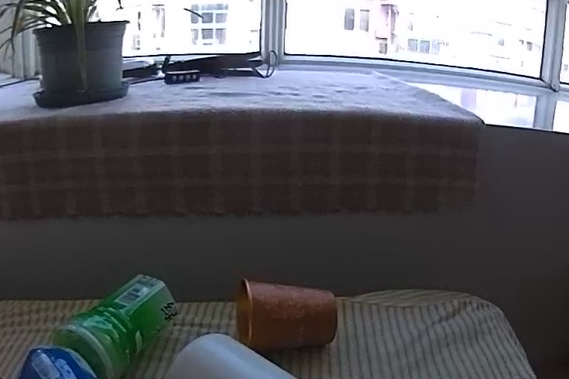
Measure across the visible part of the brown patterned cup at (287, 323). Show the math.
Actual size ~ 5.8 cm
Endpoints: (287, 285), (287, 350)
Apparent size = 350 - 285 = 65 px
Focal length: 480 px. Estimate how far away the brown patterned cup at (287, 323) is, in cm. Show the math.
Depth = focal length * actual size / apparent size = 480 * 5.8 / 65 = 42.8 cm
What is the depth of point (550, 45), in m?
1.250
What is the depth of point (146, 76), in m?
0.843
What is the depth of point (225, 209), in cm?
57.7
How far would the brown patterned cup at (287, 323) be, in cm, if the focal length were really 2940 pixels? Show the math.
Depth = focal length * actual size / apparent size = 2940 * 5.8 / 65 = 262.3 cm
